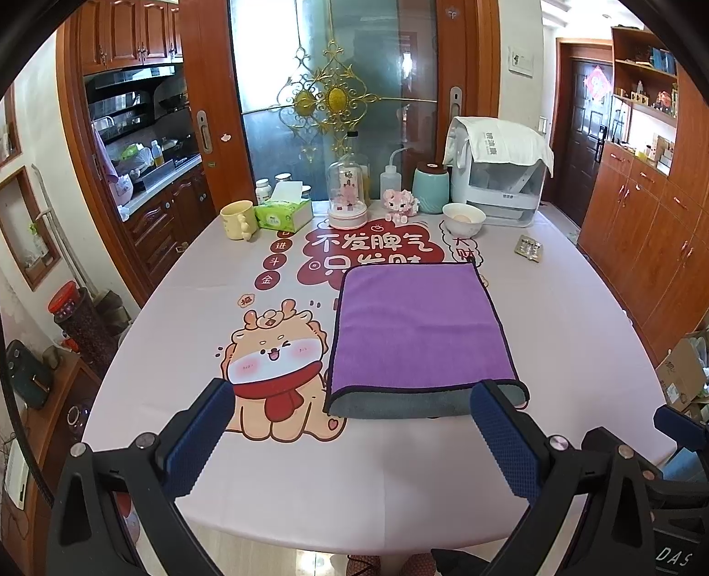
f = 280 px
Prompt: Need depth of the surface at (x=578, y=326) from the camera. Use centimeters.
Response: approx. 44.2 cm

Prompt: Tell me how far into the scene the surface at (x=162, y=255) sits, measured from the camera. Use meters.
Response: approx. 1.443 m

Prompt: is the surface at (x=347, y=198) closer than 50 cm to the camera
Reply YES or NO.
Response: NO

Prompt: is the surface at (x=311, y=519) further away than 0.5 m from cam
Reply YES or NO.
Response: NO

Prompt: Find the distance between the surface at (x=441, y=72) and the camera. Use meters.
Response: approx. 0.620 m

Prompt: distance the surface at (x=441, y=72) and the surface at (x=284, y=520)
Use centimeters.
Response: approx. 105.0 cm

